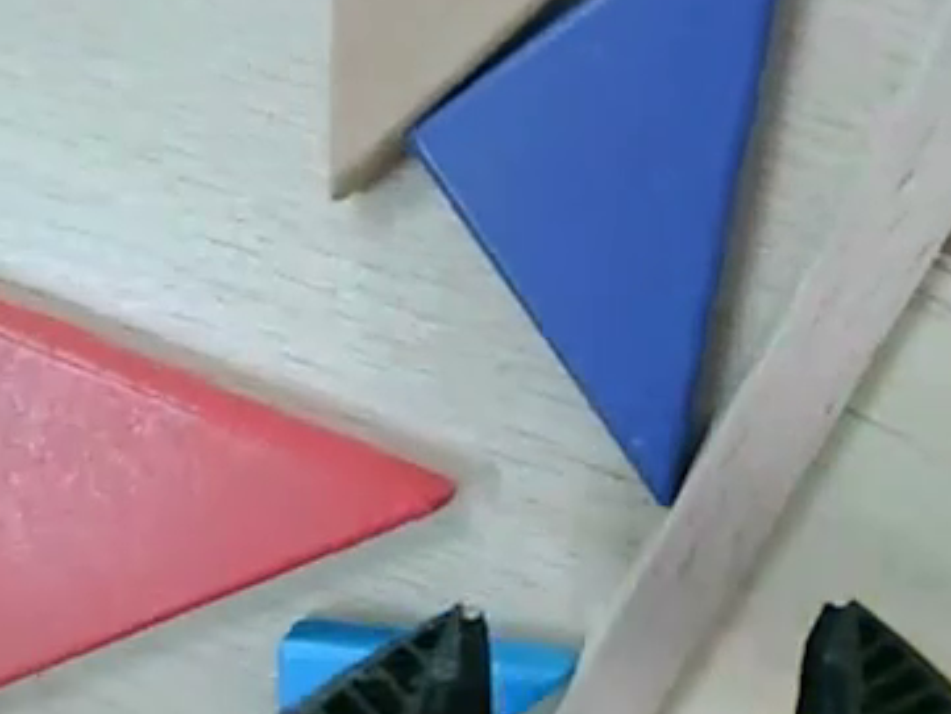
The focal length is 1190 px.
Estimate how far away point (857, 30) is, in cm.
12.3
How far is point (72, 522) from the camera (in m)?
0.144
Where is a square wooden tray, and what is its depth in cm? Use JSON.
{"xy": [849, 322], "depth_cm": 12.6}
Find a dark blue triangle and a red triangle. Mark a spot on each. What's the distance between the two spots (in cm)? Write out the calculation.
Dark blue triangle: pixel (625, 167), depth ≈ 12.5 cm
Red triangle: pixel (61, 509), depth ≈ 14.3 cm
Gap across the image ≈ 7.6 cm
Depth gap = 14.3 − 12.5 = 1.8 cm
Total distance = √(gap across the image² + depth gap²) = √(7.6² + 1.8²) = 7.8 cm
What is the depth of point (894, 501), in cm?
13.5
